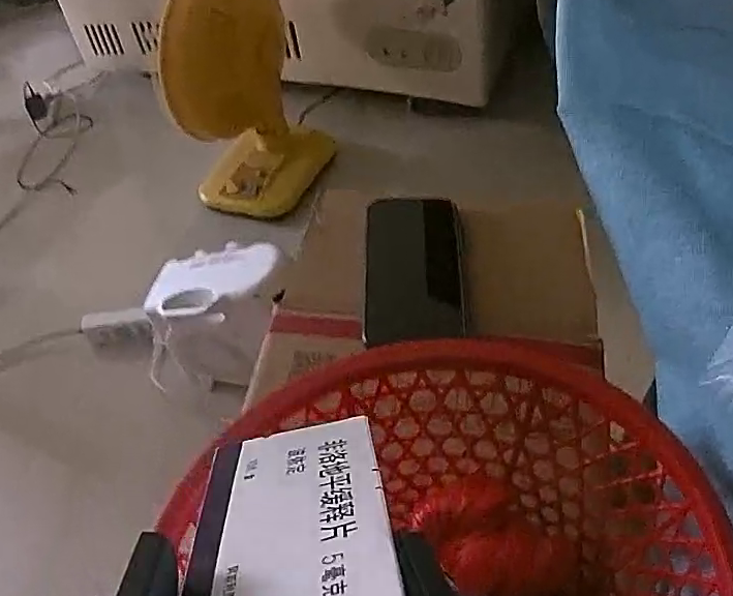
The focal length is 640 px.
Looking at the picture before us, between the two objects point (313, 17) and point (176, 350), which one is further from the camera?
point (313, 17)

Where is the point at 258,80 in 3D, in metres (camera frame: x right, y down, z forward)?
(-0.181, -0.394, 1.085)

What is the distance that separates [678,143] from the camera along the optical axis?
0.901 feet

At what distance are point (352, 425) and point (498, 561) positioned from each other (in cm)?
16.2

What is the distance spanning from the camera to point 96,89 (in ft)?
5.238

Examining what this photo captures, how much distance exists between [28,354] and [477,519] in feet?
3.196

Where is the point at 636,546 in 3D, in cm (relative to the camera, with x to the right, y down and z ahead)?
(12.9, 10.9, 26.1)

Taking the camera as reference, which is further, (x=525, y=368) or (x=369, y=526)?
(x=525, y=368)

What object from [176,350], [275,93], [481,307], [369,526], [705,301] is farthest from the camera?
[275,93]

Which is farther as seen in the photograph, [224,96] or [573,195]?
[573,195]

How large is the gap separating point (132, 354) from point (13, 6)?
2.241m

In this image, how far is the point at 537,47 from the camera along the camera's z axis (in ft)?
4.825

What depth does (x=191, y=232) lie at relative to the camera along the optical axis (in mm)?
1162

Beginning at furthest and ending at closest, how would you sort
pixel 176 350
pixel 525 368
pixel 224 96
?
pixel 224 96
pixel 176 350
pixel 525 368

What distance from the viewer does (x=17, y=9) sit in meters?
2.246

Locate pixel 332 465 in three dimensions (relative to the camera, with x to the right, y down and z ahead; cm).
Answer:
(-0.8, 3.9, 14.6)

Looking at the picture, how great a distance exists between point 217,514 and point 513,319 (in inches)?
13.65

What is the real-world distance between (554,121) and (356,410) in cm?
116.4

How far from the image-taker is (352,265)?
1.578 feet

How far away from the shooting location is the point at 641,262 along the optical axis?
269 mm

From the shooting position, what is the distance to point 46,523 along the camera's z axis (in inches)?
31.91

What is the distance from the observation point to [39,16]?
6.985ft

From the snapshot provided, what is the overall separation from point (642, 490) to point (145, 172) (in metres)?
1.260
